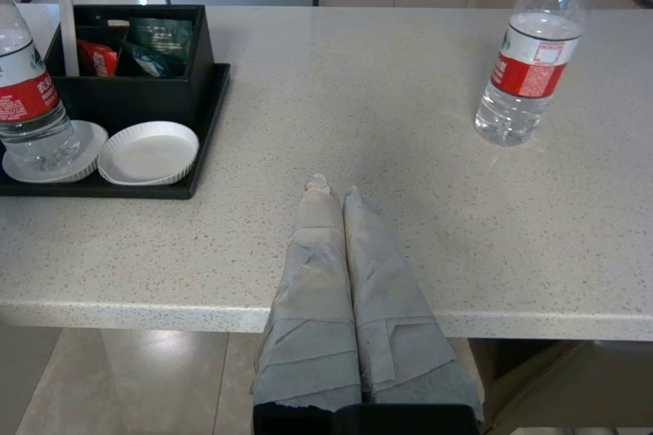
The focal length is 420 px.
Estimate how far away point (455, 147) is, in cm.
43.6
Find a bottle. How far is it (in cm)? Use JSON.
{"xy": [546, 24], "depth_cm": 35.8}
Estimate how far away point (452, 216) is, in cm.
37.5
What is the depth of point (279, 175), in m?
0.414
